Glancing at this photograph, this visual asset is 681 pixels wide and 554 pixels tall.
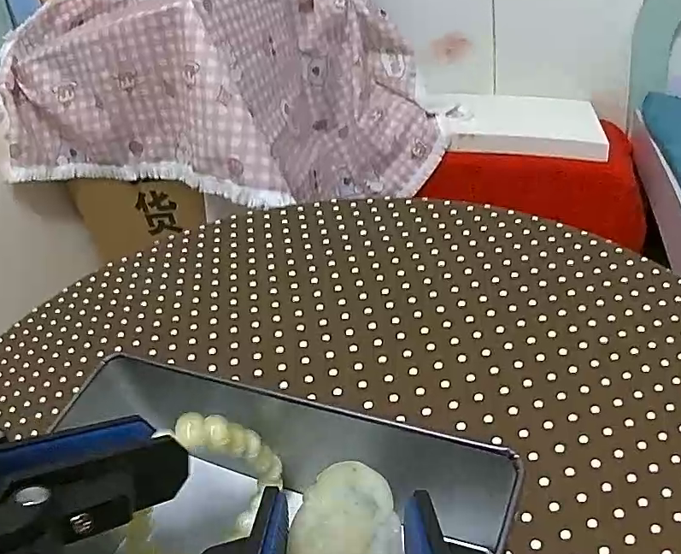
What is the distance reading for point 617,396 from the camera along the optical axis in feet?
0.668

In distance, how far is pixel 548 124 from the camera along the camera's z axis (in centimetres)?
116.4

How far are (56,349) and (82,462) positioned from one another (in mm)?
220

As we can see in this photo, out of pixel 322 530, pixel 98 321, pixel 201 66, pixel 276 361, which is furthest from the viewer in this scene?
pixel 201 66

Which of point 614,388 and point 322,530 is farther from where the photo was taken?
point 614,388

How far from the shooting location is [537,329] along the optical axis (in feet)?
0.796

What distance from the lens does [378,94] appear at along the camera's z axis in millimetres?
1176

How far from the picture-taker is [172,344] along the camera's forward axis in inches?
10.83

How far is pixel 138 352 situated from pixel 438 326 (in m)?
0.162

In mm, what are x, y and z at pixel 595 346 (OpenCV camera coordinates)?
(121, 29, 227)

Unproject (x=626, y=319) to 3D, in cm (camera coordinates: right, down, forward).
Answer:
(14.4, 1.6, 23.7)

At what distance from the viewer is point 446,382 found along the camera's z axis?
22.7 centimetres

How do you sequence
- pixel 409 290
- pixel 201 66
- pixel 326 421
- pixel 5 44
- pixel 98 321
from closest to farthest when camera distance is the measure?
pixel 326 421 → pixel 409 290 → pixel 98 321 → pixel 201 66 → pixel 5 44

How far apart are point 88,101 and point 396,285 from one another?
2.658ft

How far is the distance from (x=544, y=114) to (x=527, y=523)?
1.247m

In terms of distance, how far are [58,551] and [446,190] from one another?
1187 millimetres

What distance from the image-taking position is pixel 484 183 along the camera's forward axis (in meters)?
1.161

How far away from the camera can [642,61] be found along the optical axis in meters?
1.139

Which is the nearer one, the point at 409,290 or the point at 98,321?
the point at 409,290

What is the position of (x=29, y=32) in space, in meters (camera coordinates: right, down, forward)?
(-0.619, -0.531, 0.857)

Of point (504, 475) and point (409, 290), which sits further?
point (409, 290)

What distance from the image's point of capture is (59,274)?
3.368 ft

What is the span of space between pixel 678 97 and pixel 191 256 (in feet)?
4.497
